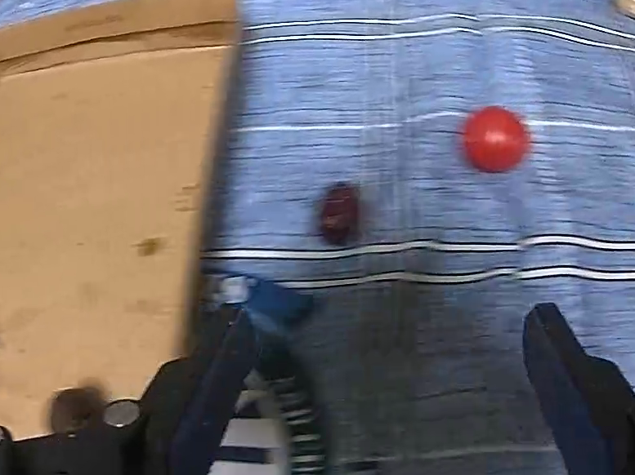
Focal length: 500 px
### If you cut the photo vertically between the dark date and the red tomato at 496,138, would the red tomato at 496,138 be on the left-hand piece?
no

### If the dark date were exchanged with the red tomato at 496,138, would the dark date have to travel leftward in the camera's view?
no

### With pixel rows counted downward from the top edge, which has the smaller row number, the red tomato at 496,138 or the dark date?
the red tomato

